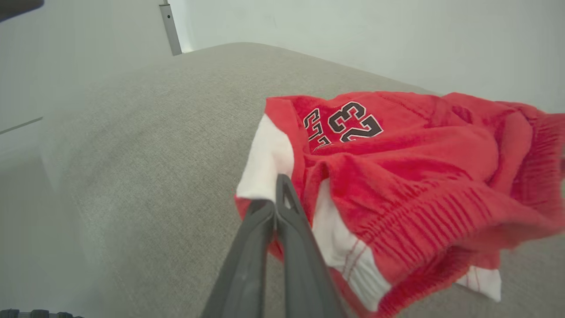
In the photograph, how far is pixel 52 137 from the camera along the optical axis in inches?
11.29

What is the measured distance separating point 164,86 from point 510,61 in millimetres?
627

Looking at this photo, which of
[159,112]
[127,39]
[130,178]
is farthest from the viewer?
[127,39]

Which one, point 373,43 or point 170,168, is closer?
point 170,168

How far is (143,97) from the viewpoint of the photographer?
327 mm

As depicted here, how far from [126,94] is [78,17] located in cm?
73.2

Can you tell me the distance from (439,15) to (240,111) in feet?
1.529

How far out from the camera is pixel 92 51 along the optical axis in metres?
0.780

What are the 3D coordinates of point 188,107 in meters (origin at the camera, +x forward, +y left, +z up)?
(0.288, 0.130, 0.091)

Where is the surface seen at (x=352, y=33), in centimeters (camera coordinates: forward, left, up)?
(54.6, -17.4, 36.4)

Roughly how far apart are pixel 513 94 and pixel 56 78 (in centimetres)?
134.5

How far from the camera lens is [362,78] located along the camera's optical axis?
322 mm

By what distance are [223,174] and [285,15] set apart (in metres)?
0.661

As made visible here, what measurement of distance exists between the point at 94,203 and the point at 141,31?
1012mm

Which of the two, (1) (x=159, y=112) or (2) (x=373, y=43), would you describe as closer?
(1) (x=159, y=112)

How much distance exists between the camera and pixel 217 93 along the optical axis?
303 mm

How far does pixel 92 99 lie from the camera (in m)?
0.354

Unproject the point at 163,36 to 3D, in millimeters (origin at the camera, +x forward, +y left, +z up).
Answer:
(934, 538, 615)

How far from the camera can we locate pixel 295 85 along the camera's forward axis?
303 mm

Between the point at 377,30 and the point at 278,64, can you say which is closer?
the point at 278,64

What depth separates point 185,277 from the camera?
0.143 meters

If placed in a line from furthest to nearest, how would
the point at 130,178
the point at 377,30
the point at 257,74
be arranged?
the point at 377,30 → the point at 257,74 → the point at 130,178

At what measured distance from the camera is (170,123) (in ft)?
0.880
